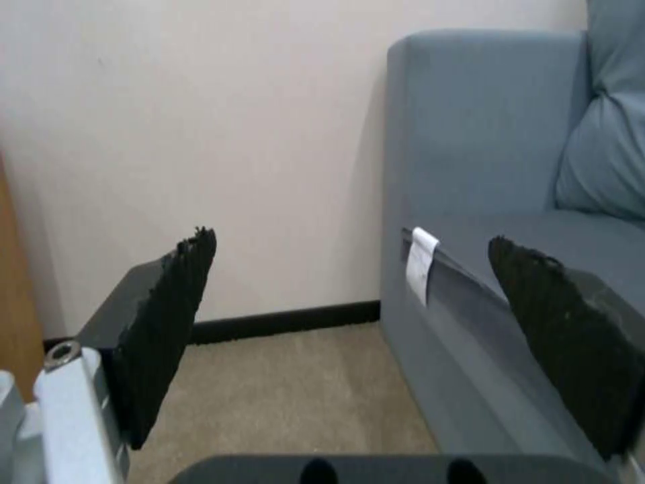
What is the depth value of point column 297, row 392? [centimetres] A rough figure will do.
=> Roughly 74 centimetres.
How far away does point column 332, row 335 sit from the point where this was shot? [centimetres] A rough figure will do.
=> It's roughly 92 centimetres from the lens.
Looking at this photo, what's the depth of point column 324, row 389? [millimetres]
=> Its depth is about 750 millimetres.
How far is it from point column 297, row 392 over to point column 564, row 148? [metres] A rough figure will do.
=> Straight line: 0.74 metres.
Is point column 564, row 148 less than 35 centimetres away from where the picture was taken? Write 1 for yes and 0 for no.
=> 0
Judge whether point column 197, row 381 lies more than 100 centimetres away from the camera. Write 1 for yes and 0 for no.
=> 0
